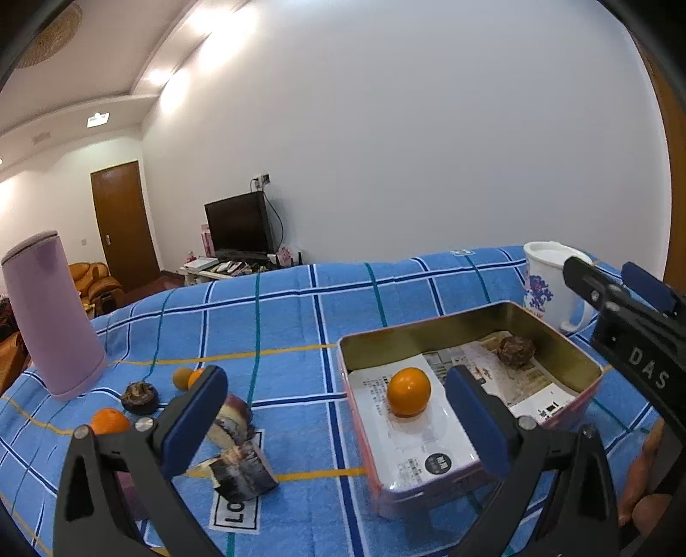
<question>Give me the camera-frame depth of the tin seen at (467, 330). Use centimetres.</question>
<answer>25.6 cm</answer>
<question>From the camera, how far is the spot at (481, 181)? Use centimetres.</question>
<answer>96.8 cm</answer>
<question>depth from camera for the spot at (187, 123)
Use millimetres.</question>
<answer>2007 mm</answer>
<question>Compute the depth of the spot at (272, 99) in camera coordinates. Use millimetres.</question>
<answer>1387 mm</answer>
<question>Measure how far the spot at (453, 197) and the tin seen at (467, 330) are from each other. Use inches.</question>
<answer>41.0 in</answer>
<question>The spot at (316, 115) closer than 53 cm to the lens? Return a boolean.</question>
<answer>false</answer>
